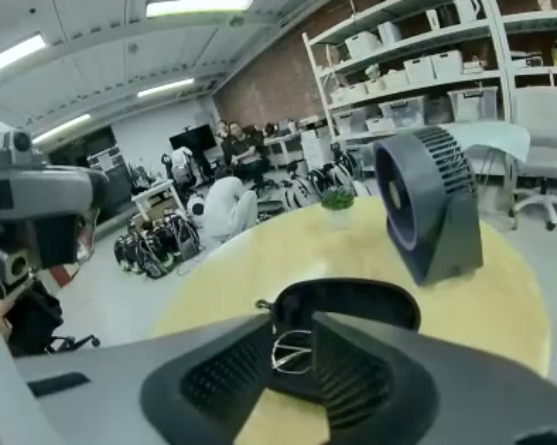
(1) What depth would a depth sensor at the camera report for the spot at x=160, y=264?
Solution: Approximately 1.92 metres.
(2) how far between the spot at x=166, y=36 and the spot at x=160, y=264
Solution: Approximately 3.12 metres.
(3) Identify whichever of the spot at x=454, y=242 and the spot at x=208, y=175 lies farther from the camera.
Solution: The spot at x=208, y=175.
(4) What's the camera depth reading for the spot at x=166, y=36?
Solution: Approximately 2.23 metres.
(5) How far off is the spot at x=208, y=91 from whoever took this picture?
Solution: Approximately 4.75 metres.
